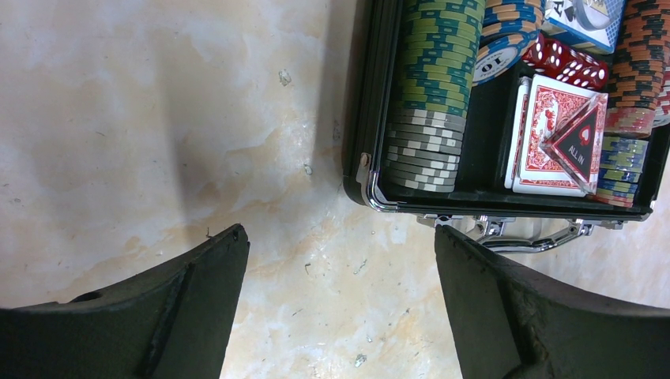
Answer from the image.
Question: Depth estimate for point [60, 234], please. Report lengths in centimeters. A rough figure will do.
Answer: approx. 14cm

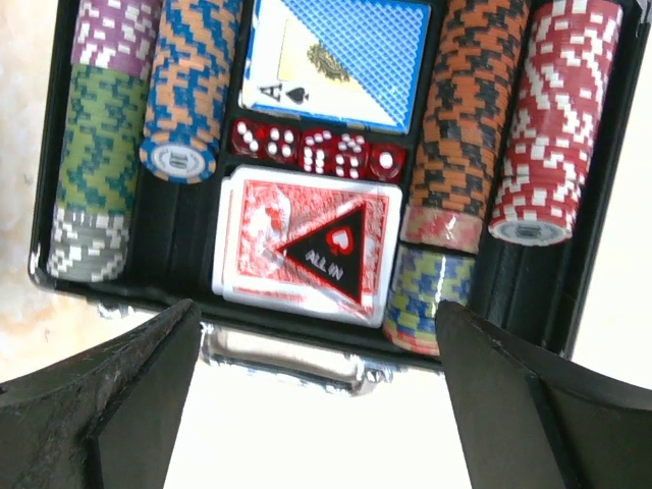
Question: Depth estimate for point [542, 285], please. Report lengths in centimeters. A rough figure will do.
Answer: approx. 24cm

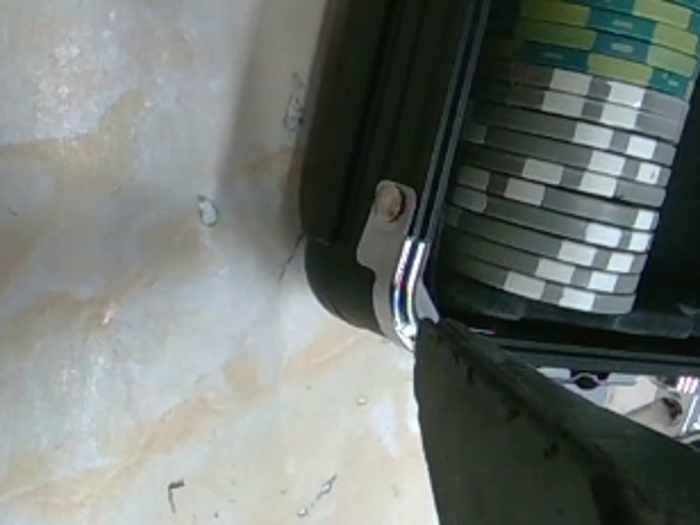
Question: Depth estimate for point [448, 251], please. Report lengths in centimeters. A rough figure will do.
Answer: approx. 17cm

